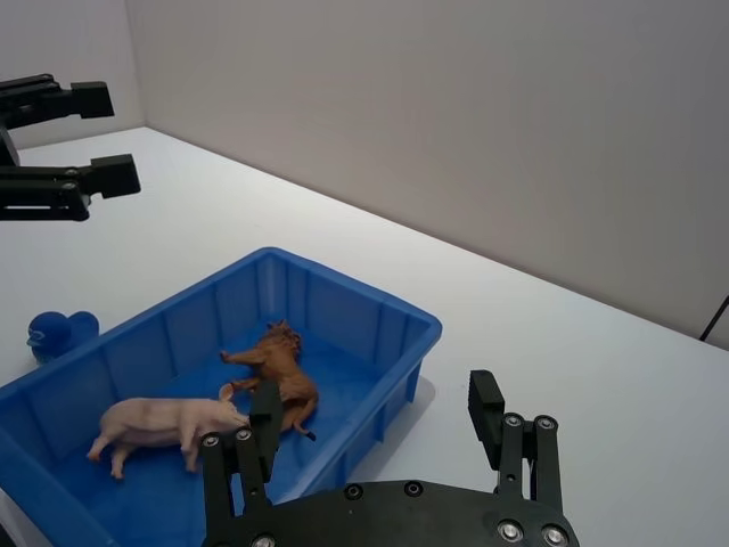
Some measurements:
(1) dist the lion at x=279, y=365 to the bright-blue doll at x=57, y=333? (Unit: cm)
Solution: 17 cm
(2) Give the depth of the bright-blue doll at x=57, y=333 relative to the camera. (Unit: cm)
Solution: 34 cm
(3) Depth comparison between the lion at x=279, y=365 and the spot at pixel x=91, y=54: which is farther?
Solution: The spot at pixel x=91, y=54
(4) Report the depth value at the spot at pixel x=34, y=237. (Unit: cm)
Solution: 51 cm
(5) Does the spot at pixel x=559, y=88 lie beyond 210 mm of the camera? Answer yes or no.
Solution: Yes
